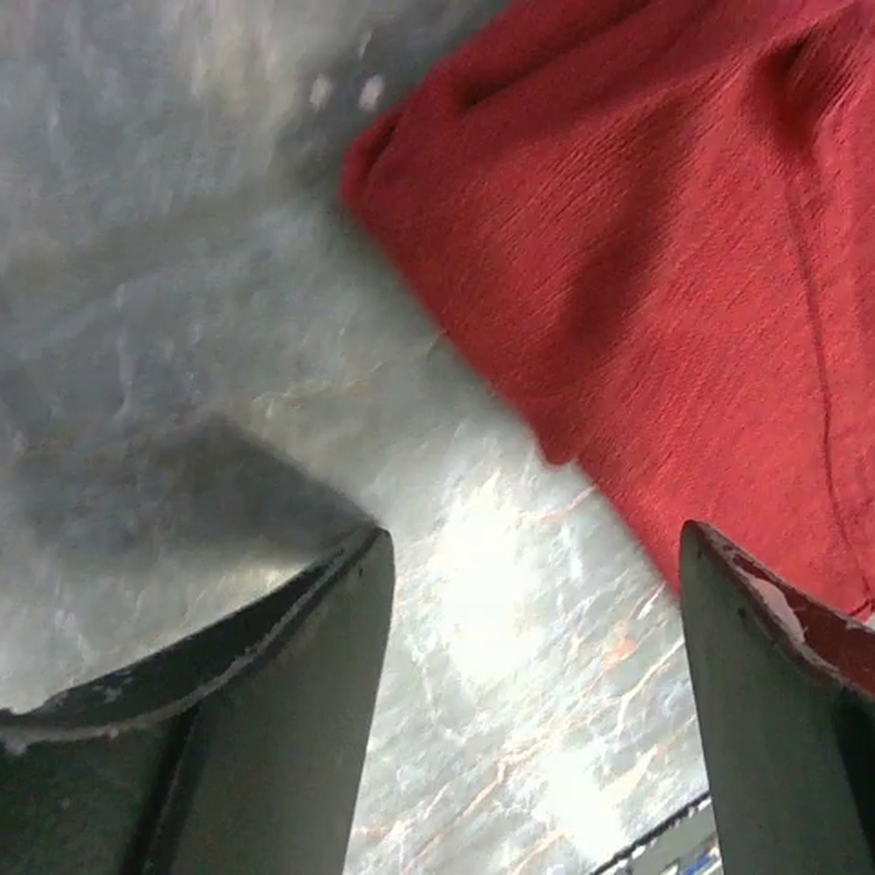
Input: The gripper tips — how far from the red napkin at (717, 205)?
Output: 7.2 cm.
